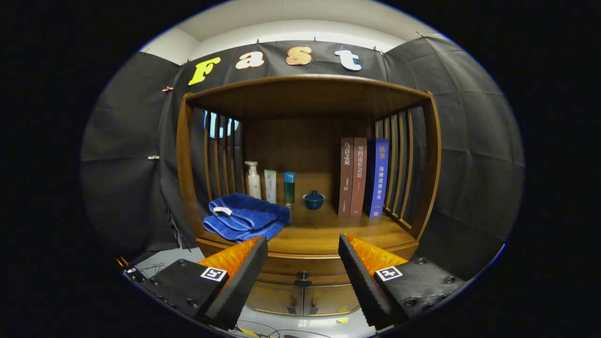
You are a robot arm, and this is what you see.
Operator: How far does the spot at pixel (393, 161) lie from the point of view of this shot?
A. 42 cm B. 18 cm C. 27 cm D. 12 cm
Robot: A
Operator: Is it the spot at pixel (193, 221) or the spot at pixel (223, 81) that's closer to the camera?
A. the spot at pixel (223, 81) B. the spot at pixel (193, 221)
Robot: B
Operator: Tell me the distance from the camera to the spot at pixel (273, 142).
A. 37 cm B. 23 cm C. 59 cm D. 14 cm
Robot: C
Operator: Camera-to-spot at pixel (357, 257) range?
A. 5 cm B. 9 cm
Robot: B
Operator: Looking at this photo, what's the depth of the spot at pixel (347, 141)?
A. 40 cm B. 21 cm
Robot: A
